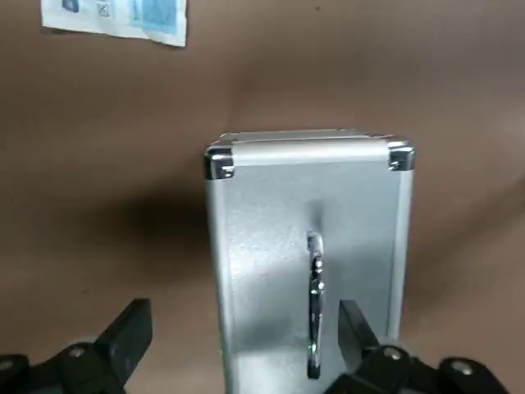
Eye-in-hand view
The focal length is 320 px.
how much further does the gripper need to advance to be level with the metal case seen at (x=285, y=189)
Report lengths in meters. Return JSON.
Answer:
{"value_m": 0.087}
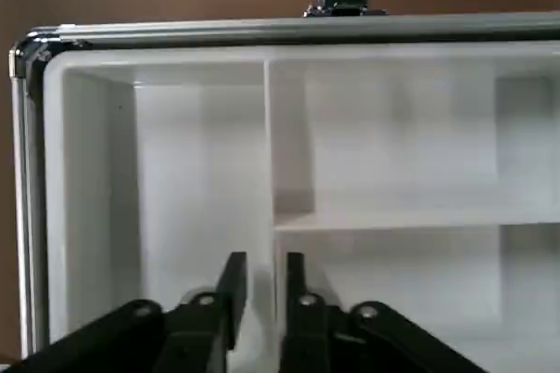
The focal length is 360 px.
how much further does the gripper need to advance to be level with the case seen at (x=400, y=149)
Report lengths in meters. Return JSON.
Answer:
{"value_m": 0.029}
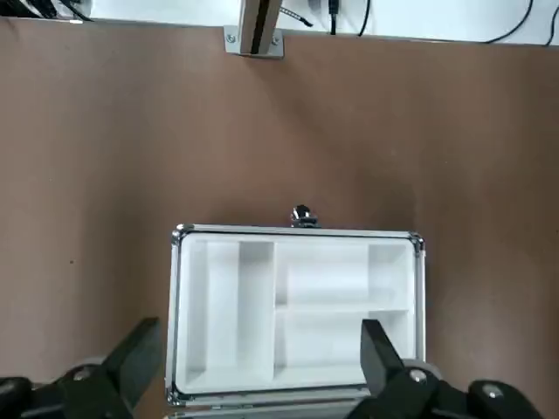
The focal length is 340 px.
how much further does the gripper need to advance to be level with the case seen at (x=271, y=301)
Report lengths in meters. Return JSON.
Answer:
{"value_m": 0.181}
